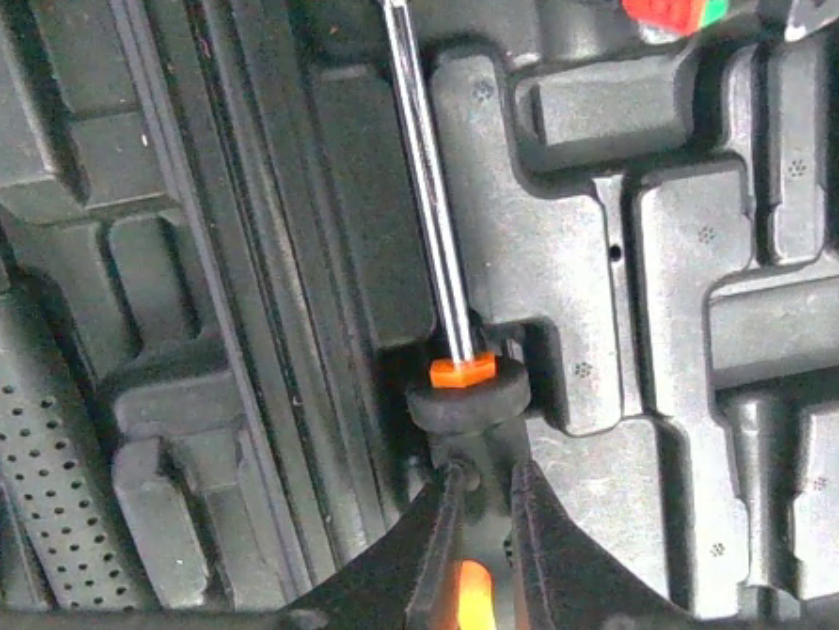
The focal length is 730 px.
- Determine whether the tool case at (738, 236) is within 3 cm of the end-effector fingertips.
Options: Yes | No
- No
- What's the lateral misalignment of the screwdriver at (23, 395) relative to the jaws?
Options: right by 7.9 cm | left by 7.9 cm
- left by 7.9 cm
